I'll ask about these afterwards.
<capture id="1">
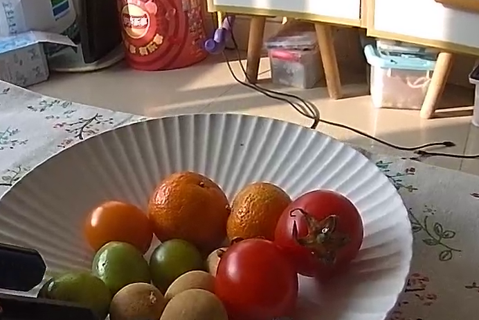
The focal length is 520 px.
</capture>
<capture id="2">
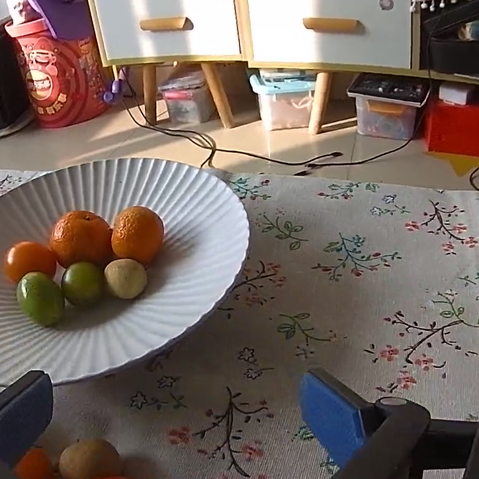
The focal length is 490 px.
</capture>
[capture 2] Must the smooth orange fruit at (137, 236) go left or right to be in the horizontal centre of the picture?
right
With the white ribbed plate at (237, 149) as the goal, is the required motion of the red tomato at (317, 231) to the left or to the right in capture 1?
left
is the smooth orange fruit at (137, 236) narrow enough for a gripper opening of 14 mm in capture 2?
nope
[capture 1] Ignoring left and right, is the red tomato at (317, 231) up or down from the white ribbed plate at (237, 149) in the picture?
down
